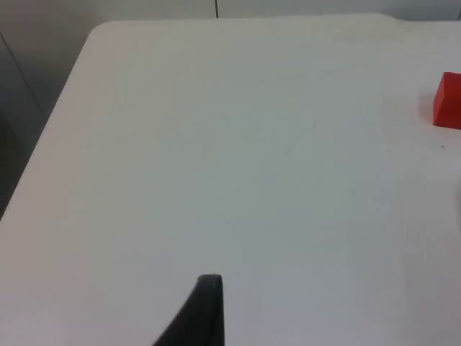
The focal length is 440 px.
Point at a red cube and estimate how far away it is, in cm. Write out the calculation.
Location: (448, 101)
Endpoints: (446, 72), (446, 127)
Size in pixels = 127 − 72 = 55 px
Real size ≈ 6.7 cm
Distance from the camera = focal length × real size ÷ size in pixels = 440 × 6.7 ÷ 55 = 53.6 cm
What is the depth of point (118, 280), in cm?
44.5
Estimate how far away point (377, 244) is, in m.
0.453
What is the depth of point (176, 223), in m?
0.485
